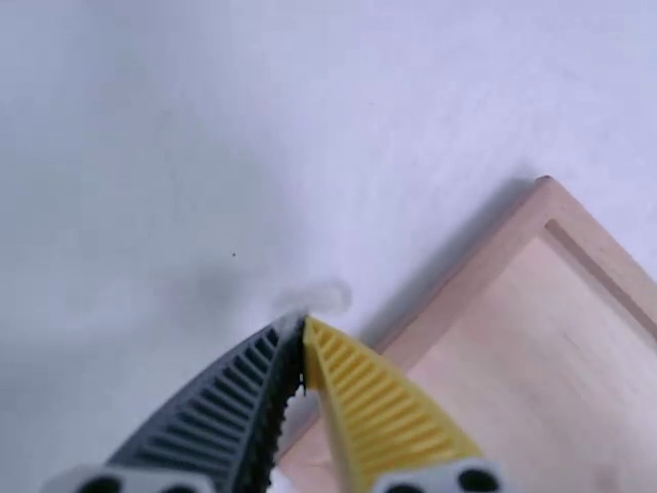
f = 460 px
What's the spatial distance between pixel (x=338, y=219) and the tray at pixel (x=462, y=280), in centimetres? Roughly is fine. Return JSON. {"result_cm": 4}
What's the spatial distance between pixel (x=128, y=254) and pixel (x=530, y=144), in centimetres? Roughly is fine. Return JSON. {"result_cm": 13}
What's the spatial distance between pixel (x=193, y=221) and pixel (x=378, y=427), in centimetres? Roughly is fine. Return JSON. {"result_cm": 8}
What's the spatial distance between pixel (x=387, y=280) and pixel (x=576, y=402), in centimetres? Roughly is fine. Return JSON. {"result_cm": 7}
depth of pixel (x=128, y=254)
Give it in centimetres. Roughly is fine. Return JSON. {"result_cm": 14}
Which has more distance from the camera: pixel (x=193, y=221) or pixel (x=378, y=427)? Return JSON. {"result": "pixel (x=193, y=221)"}
